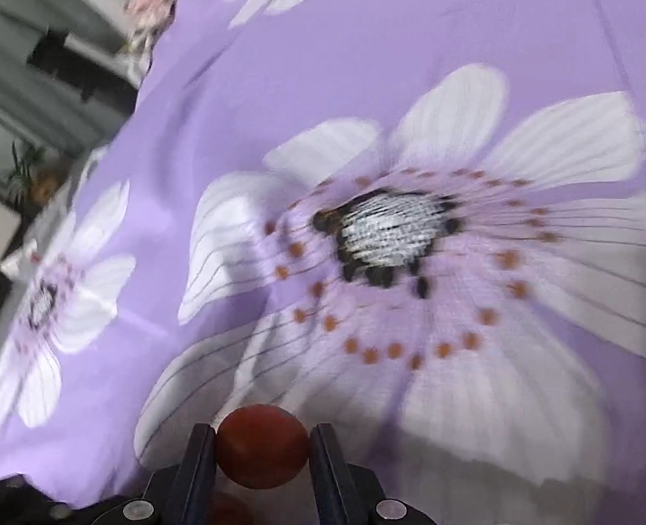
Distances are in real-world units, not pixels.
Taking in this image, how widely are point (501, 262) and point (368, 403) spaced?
2.47 inches

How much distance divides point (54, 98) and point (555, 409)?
2121mm

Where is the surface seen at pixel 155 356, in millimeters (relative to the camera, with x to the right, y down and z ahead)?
(-81, 44, 178)

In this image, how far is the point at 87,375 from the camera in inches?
8.19

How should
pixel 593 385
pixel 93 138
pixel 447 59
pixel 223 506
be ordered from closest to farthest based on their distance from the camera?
pixel 593 385, pixel 223 506, pixel 447 59, pixel 93 138

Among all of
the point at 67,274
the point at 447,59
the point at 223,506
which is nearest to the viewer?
the point at 223,506

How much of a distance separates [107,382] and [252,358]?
0.360ft

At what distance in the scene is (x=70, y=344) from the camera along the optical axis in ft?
0.764

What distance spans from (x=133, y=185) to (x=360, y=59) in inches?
7.41

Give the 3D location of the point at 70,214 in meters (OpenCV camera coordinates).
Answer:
(-0.257, -0.060, 0.354)

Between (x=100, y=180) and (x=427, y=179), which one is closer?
(x=427, y=179)

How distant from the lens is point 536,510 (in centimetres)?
8.7

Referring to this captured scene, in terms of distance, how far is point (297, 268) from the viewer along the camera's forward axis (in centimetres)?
14.4

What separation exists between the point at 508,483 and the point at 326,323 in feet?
0.273

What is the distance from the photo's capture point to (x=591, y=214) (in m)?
0.105

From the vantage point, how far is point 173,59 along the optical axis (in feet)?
1.432

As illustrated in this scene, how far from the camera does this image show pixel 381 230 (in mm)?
127

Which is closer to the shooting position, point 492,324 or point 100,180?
point 492,324

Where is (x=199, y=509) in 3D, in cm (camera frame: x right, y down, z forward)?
(-2.7, 5.7, 7.6)

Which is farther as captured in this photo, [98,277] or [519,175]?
[98,277]

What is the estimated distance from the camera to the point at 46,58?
2.908ft

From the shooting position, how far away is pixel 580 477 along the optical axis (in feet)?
0.279

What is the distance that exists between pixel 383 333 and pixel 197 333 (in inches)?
2.68
